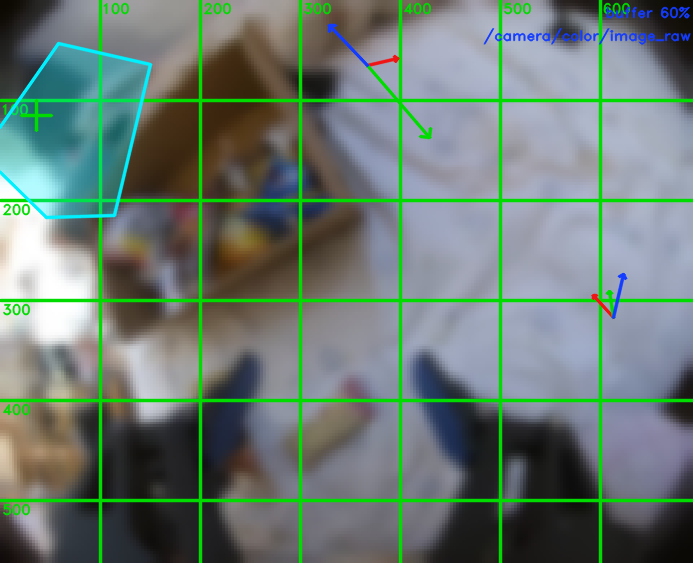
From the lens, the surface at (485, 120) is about 6.7 inches away.
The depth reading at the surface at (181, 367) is 11.5 inches.
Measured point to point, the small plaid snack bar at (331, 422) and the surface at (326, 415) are 0.3 inches apart.
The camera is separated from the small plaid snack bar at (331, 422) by 7.3 inches.
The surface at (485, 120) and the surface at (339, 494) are 13.4 inches apart.
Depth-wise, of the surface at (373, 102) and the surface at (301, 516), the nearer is the surface at (301, 516).
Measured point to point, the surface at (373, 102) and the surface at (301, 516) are 16.6 inches apart.
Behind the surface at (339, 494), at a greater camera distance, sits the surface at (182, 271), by 2.2 inches.
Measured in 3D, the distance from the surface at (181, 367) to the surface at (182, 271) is 5.6 inches.
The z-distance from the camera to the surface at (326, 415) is 7.5 inches.
